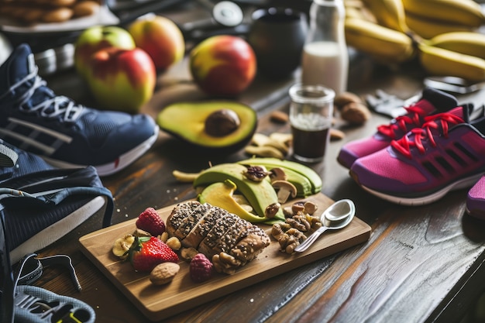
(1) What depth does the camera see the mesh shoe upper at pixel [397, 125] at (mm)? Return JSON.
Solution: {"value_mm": 951}
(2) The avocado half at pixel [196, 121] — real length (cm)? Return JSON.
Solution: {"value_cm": 11.4}
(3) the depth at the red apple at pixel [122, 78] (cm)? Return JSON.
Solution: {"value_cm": 103.3}
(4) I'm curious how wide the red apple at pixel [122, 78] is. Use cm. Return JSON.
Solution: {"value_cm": 8.1}
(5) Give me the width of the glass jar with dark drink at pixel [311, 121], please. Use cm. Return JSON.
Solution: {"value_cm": 4.7}
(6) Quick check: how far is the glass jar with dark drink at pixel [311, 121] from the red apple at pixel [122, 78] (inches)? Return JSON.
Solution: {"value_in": 9.2}
